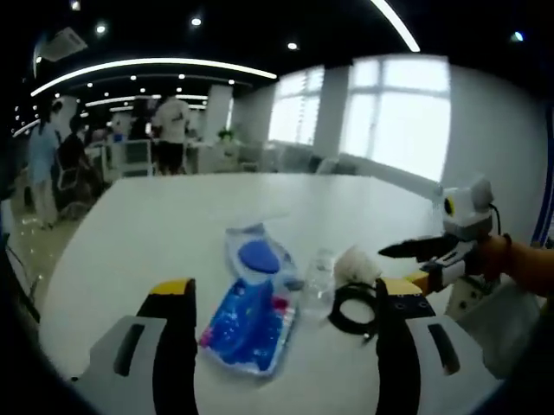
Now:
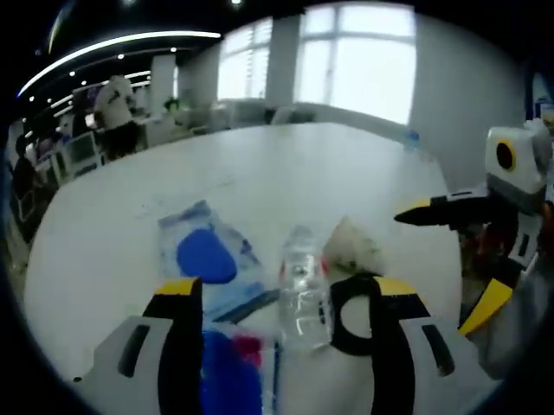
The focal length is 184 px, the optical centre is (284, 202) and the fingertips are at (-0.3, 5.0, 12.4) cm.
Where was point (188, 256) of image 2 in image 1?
[247, 255]
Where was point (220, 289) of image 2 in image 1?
[267, 276]
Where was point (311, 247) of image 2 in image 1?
[329, 259]
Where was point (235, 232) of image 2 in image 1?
[280, 246]
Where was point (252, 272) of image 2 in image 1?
[289, 271]
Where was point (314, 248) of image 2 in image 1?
[332, 261]
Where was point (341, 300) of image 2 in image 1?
[342, 297]
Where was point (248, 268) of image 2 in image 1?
[287, 269]
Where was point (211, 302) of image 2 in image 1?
[260, 282]
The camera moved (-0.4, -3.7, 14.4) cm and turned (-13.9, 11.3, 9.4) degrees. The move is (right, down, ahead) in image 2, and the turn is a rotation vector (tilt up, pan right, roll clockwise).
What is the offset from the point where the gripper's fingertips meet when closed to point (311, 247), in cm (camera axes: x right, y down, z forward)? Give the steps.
In image 1: (329, 259)
Lens distortion: too large to triangulate
Depth by eye ≈ 20.8 cm
Right of the camera ≈ 3.1 cm
Down from the camera ≈ 5.3 cm
Offset = (right, down, depth) - fingertips = (3.1, 5.3, 20.8) - (-0.3, 5.0, 12.4) = (3.4, 0.3, 8.4) cm
Is that point where the fingertips would close? no
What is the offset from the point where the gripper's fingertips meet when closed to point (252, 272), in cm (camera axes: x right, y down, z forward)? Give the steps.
In image 1: (289, 271)
Lens distortion: small
Without the rotation = (289, 271) rotated by (13.9, -11.3, -9.4) degrees = (260, 225)
Disparity in y = 225 - 272 = -47 px
Pixels from centre = 225 - 202 = 23 px
Depth = (focal length * move down - pixels from centre * move ahead) / disparity = (184 * (-3.7) - 23 * 14.4) / (-47) = (-680.8 - 331.2) / (-47) = -1012 / (-47) = 21.5 cm
Right of the camera ≈ -4.0 cm
Down from the camera ≈ 8.8 cm
Offset = (right, down, depth) - fingertips = (-4.0, 8.8, 21.5) - (-0.3, 5.0, 12.4) = (-3.7, 3.8, 9.1) cm
Is that point where the fingertips would close? no
